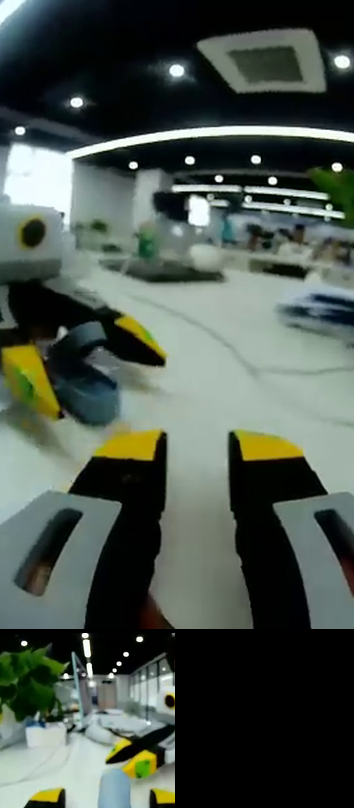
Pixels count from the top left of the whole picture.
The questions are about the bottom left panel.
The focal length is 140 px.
Could you estimate how far pixel (173, 786) is from the camera?
(A) 27 centimetres
(B) 54 centimetres
(C) 14 centimetres
(C) 14 centimetres

Is it pixel (131, 746) or pixel (170, 681) that's farther from the camera?
(A) pixel (170, 681)
(B) pixel (131, 746)
(A) pixel (170, 681)

Compare the depth of pixel (65, 772) and pixel (41, 799); which is closer to the camera?
(A) pixel (41, 799)
(B) pixel (65, 772)
(A) pixel (41, 799)

Compute the norm of the vector from pixel (134, 759) to pixel (170, 681).
(A) 442 centimetres
(B) 252 centimetres
(A) 442 centimetres

What's the z-distance of pixel (163, 769) from the camera?
(A) 19 centimetres
(B) 37 centimetres
(A) 19 centimetres

